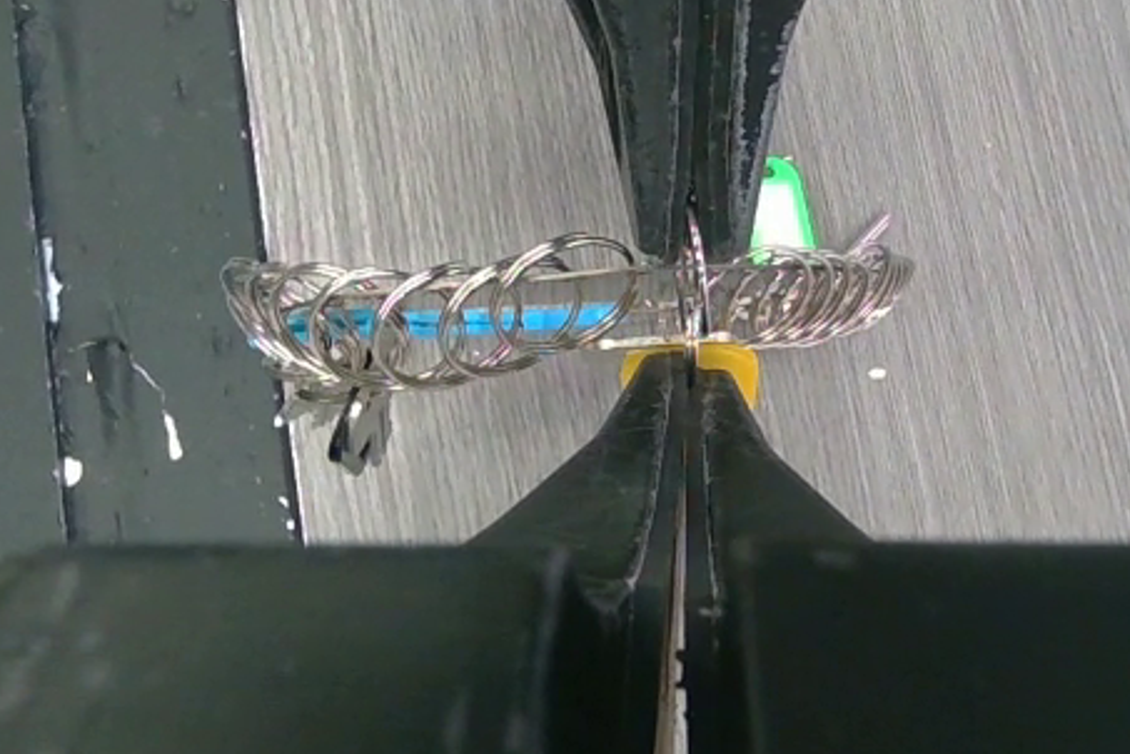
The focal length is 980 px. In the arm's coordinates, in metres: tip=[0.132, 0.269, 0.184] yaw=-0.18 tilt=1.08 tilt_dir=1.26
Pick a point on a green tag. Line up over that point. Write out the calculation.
Green tag: at (784, 225)
Where the gripper would land: (572, 424)
Offset right in the picture: about 0.066 m
Offset up in the picture: about 0.065 m
Picture right, in the arm's axes = (cos(yaw), sin(yaw)) = (cos(-0.18), sin(-0.18)) = (0.984, -0.179)
Picture up, in the arm's axes = (-sin(yaw), cos(yaw)) = (0.179, 0.984)
Move = offset right * picture right + offset up * picture up = 0.066 * (0.984, -0.179) + 0.065 * (0.179, 0.984) = (0.077, 0.052) m
Target = tip + move = (0.132, 0.269) + (0.077, 0.052) = (0.209, 0.321) m
Length of the move = sqrt(0.077^2 + 0.052^2) = 0.093 m
Lined up already (within 0.02 m)? 0.093 >= 0.02, so no
